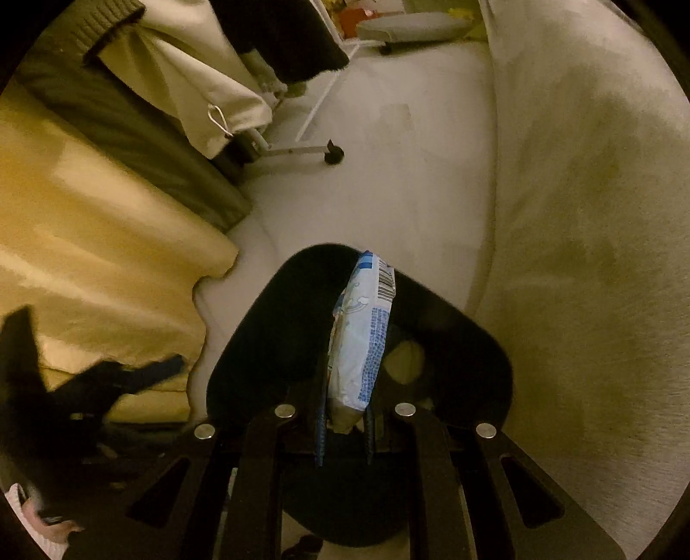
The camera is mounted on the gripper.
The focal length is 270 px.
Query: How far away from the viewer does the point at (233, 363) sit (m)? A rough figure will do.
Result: 0.22 metres.
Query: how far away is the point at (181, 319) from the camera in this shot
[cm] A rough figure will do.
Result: 54 centimetres.
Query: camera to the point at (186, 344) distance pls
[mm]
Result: 550 millimetres.
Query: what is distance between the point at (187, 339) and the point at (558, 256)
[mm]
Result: 672 millimetres.
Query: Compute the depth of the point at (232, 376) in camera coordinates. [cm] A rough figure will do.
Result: 22 centimetres.
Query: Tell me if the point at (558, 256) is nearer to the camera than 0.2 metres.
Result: Yes.
